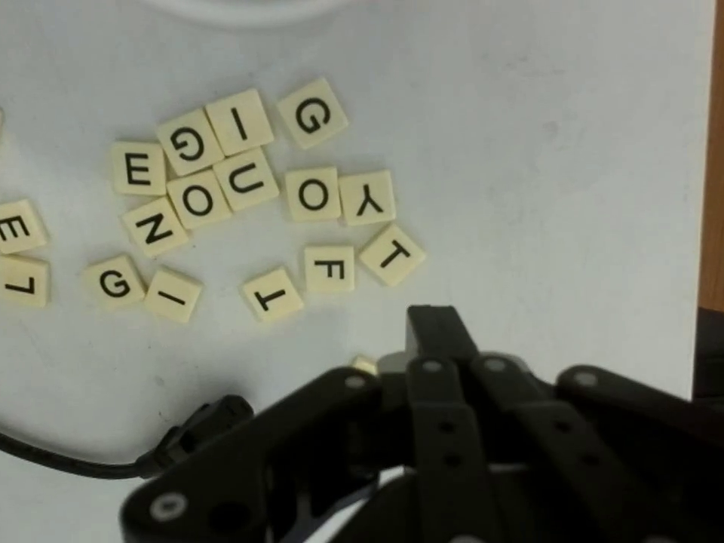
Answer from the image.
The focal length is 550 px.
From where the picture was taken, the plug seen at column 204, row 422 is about 22.0 cm away.
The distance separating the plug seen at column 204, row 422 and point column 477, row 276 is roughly 12.3 cm.
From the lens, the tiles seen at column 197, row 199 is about 20.1 cm away.
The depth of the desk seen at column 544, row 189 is 20.3 cm.
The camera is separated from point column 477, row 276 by 21.6 cm.
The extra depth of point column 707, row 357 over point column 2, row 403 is 72.3 cm.
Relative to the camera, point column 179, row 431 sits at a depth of 22.6 cm.
